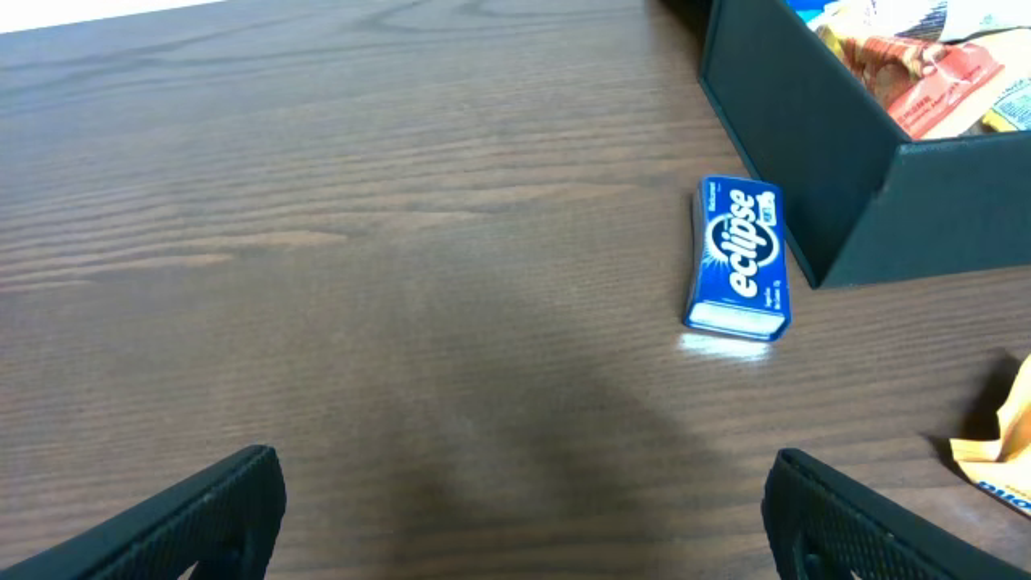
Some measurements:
- Determine the physical width of the small blue packet. Give it in cm.
- 3.7 centimeters
- If I drew a straight line from the box located at (x=907, y=208) to the small blue packet located at (x=738, y=300), how long would it be? Give it in cm.
- 7.0 centimeters
- Report the depth value at the small blue packet. Give it in cm.
- 21.0 centimeters
- i need the depth for the box located at (x=907, y=208)
Give it in cm.
- 19.7 centimeters
